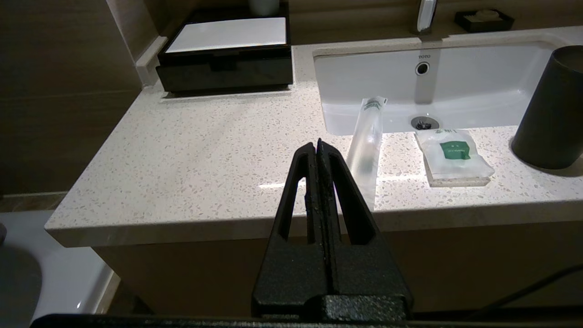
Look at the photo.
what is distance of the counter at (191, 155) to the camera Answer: The depth is 38.5 centimeters.
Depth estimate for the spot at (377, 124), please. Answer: I'd estimate 38.9 centimeters.
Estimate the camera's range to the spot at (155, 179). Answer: Its depth is about 35.7 centimeters.
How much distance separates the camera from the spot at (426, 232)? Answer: It's 33.6 centimeters away.
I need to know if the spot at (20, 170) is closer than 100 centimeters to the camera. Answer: yes
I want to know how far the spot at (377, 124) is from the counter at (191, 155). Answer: That's roughly 24.7 centimeters.
